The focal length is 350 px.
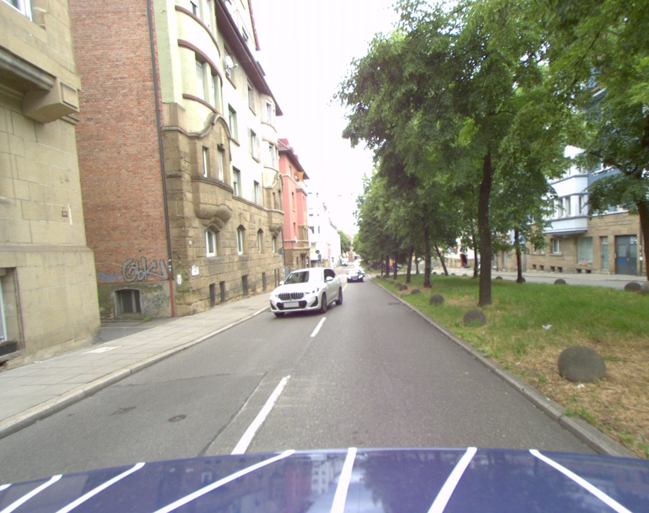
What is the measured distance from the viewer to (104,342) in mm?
10031

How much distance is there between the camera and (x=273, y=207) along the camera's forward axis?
26790mm

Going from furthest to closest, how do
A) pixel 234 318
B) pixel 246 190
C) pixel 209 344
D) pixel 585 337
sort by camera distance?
pixel 246 190 → pixel 234 318 → pixel 209 344 → pixel 585 337

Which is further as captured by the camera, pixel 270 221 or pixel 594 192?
pixel 270 221

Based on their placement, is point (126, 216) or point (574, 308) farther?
point (126, 216)

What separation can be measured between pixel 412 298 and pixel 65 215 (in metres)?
12.1

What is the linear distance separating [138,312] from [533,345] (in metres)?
13.8

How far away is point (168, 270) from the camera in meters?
14.0

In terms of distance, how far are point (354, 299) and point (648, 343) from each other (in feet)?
44.8

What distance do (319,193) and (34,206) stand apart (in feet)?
192

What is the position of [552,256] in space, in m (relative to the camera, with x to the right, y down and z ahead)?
(21.74, 0.02, 31.94)

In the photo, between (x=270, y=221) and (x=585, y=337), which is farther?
(x=270, y=221)

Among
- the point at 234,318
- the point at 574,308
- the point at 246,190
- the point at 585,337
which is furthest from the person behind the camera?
the point at 246,190

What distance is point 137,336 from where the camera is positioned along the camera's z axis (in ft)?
35.1

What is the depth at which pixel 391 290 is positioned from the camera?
22.2m

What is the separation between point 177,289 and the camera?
13889 mm

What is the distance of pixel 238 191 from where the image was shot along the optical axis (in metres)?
21.3

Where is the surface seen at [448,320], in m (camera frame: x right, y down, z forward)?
(3.38, 1.74, 9.32)

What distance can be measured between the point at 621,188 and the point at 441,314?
6058 mm

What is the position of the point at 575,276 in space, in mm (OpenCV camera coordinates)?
(19370, 1546, 25681)

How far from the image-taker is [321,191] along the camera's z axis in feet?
212

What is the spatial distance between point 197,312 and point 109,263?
372 cm

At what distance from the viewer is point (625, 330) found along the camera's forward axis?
218 inches
